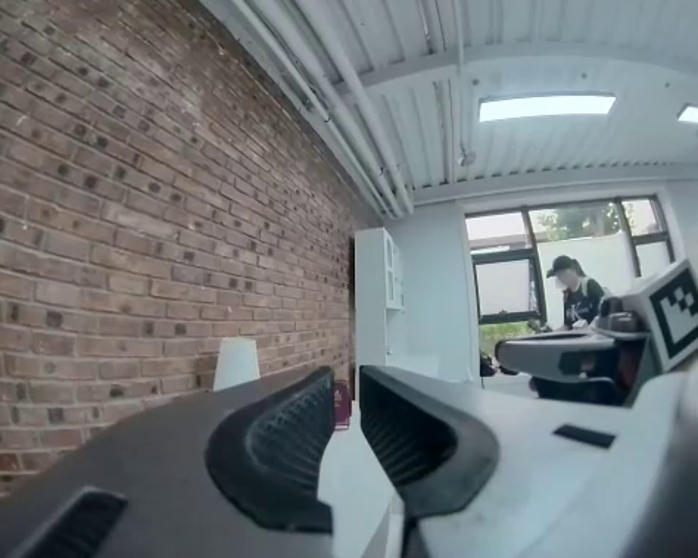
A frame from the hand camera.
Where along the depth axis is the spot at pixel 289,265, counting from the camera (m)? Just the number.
1.131

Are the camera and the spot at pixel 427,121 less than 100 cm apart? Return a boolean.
False

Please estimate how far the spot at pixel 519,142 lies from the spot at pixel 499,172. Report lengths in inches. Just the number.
24.0

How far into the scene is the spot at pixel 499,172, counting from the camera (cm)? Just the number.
237.8

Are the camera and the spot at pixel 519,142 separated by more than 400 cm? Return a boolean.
False

